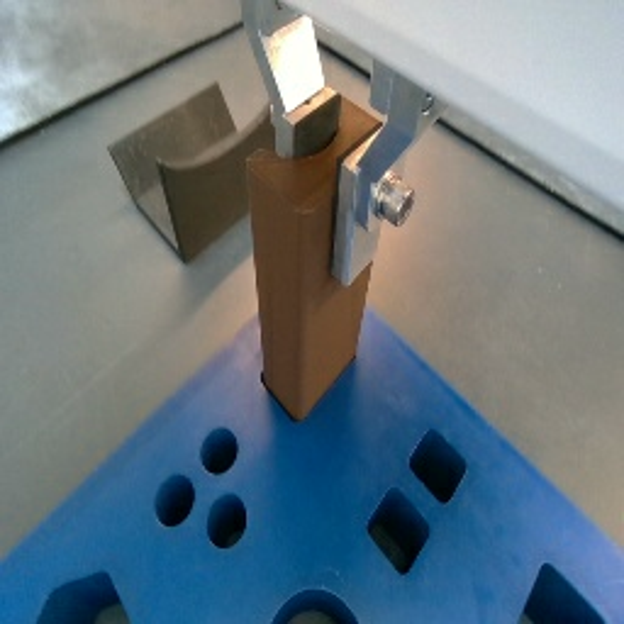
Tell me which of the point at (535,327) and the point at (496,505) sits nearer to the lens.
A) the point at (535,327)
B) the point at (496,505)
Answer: B)
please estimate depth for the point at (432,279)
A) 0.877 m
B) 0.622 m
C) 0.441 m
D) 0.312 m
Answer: D)
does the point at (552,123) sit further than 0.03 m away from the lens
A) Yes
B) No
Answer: A)
